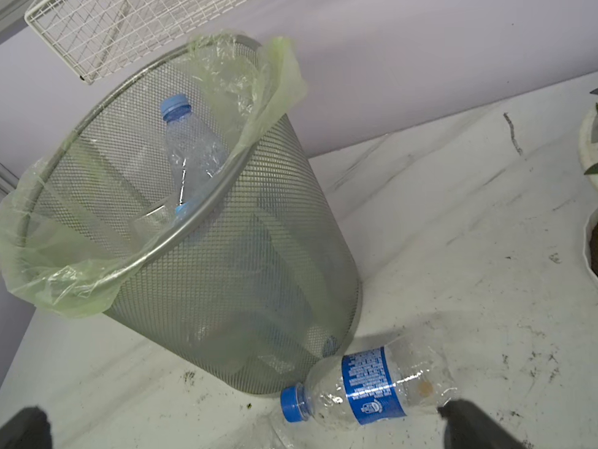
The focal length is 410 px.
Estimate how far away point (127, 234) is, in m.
0.473
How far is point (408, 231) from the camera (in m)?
0.496
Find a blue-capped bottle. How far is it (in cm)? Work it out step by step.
Position in the image: (389, 381)
Opposite edges: (286, 418), (446, 364)
Span in pixels = sqrt((446 - 286)**2 + (418 - 364)**2) = 169 px
True span ~ 15.7 cm
Depth = focal length * true span / span in pixels = 410 * 15.7 / 169 = 38.1 cm
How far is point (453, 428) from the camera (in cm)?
8.9
